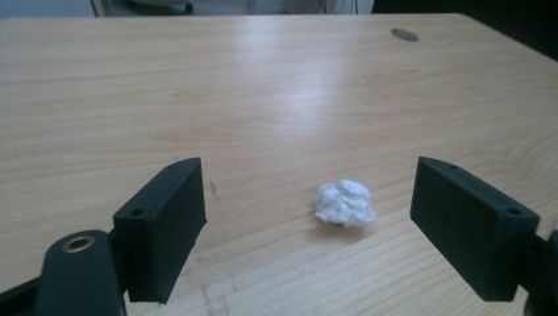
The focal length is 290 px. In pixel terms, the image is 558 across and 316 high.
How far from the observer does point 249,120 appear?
0.858 ft

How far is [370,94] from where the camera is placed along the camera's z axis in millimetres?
327

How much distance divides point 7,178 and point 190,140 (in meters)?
0.119

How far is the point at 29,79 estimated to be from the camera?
25.6 cm

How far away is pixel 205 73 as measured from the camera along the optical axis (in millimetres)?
305

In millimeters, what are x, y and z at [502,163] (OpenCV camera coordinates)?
(217, 5, 275)

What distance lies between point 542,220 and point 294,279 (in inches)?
8.54

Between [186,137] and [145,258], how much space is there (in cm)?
18.0

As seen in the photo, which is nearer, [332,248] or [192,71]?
[332,248]

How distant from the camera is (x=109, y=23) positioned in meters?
0.350

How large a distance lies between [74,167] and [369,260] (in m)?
0.212

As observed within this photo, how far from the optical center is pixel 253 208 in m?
0.197

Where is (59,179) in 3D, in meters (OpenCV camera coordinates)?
(-0.148, 0.015, 0.192)

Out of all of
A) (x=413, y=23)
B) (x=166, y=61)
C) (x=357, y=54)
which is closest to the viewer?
(x=166, y=61)

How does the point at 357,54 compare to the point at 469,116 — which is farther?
the point at 357,54

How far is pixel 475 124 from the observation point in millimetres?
317

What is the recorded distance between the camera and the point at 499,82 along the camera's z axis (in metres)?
0.402

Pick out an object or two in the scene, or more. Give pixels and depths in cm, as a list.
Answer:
- paper wad [345,202]: 18.3 cm
- desk [263,84]: 30.6 cm
